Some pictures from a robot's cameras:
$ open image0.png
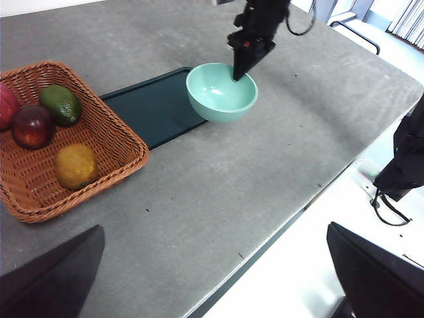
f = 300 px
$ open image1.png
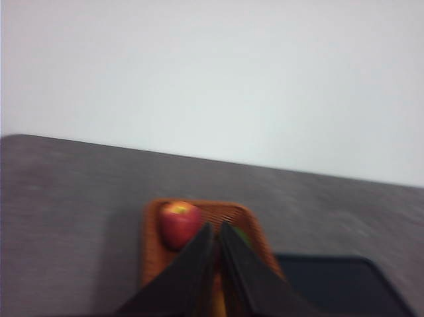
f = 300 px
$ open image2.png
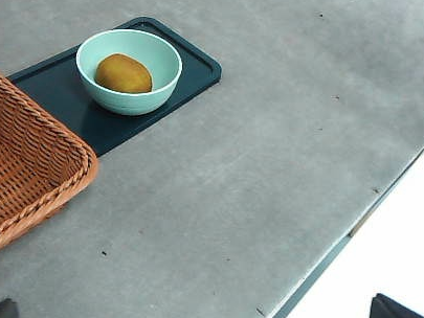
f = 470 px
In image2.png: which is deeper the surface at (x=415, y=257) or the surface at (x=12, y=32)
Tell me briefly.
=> My answer is the surface at (x=12, y=32).
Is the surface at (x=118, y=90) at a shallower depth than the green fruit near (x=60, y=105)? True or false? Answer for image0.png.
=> False.
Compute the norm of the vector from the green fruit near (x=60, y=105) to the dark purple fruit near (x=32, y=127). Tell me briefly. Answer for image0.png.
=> Roughly 0.060 m.
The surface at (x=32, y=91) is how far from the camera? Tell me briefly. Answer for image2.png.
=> The surface at (x=32, y=91) sits about 0.577 m away.
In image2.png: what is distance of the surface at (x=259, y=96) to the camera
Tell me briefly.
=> Depth: 0.641 m.
